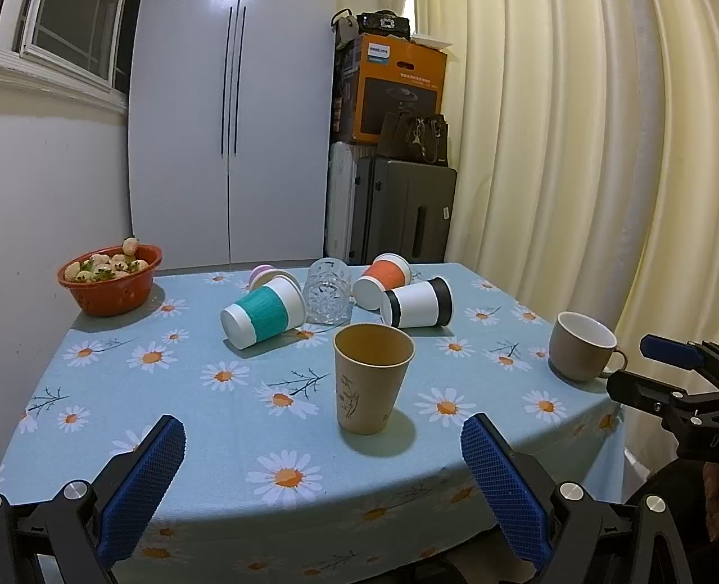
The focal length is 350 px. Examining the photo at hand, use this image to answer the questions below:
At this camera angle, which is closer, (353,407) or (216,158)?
(353,407)

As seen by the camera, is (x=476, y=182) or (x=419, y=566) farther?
(x=476, y=182)

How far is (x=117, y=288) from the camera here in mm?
408

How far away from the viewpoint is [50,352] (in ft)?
2.09

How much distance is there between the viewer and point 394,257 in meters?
0.58

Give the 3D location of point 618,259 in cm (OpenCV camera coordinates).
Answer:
(71.9, -10.6, 76.4)

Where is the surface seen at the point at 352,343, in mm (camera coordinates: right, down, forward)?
(-6, 46, 314)

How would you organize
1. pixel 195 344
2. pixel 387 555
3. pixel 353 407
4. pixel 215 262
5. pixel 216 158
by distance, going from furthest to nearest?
pixel 215 262 → pixel 216 158 → pixel 195 344 → pixel 387 555 → pixel 353 407

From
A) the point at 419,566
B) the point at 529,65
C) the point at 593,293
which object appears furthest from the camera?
the point at 529,65

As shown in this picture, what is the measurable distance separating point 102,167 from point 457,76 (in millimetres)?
1575

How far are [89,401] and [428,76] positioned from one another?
170.4 cm

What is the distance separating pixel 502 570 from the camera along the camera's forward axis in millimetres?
486

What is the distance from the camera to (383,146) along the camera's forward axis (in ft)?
4.63

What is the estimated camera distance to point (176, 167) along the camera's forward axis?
1422 millimetres

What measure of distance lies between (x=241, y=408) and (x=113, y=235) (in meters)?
1.38

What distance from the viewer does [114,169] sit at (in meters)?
1.20

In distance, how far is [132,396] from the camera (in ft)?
0.97

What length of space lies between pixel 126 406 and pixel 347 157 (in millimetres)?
1512

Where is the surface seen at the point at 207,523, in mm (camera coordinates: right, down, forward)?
(-111, 171, 198)

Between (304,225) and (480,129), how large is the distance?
1.00 metres

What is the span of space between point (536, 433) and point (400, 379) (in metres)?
0.18

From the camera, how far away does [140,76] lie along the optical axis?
1161 millimetres

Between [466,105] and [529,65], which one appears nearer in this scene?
[529,65]
